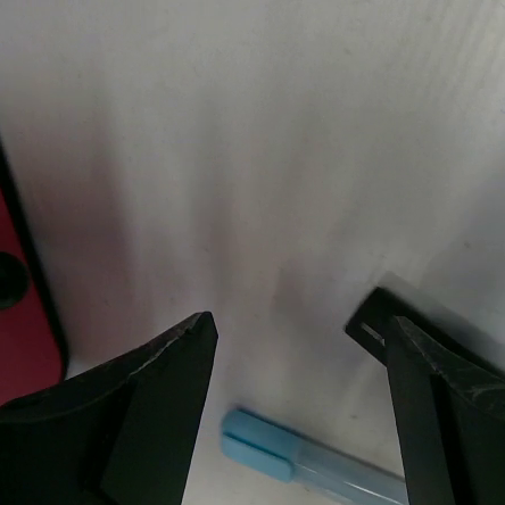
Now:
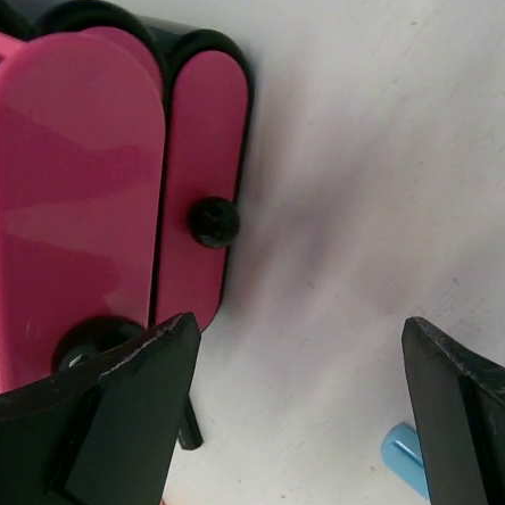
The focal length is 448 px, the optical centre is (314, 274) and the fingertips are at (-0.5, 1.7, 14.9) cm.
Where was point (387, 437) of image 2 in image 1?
[221, 428]
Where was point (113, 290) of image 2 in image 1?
out of view
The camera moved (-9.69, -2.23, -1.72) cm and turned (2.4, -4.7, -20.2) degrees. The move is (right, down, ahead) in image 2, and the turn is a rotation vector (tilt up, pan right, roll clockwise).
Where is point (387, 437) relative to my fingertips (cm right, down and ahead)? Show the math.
Same point in image 1: (221, 428)
Lens distortion: small
With the camera's turn undone = (221, 428) rotated by (-2.4, 4.7, 20.2) degrees = (207, 411)
Disparity in x = 207 - 387 = -180 px
Pixels from centre = 207 - 314 = -107 px
Depth = (focal length * move right - pixels from centre * move ahead) / disparity = (448 * (-9.69) - (-107) * (-1.72)) / (-180) = (-4341.12 - 184.04) / (-180) = -4525.16 / (-180) = 25.1 cm
Right of the camera = (x - centre x) * depth / focal length = (387 - 314) * 25.1 / 448 = 4.1 cm
Down from the camera = (y - centre y) * depth / focal length = (437 - 274) * 25.1 / 448 = 9.1 cm
From the fingertips = (right, down, depth) - fingertips = (4.1, 9.1, 25.1) - (-0.5, 1.7, 14.9) = (4.6, 7.4, 10.2) cm
Between the fingers? no
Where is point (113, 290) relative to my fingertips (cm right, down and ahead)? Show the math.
Same point in image 1: out of view, so can't triangulate
Depth by eye: about 20.6 cm
Right of the camera = (x - centre x) * depth / focal length = (113 - 314) * 20.6 / 448 = -9.2 cm
Down from the camera = (y - centre y) * depth / focal length = (290 - 274) * 20.6 / 448 = 0.7 cm
From the fingertips = (right, down, depth) - fingertips = (-9.2, 0.7, 20.6) - (-0.5, 1.7, 14.9) = (-8.7, -1.0, 5.7) cm
Between the fingers? no
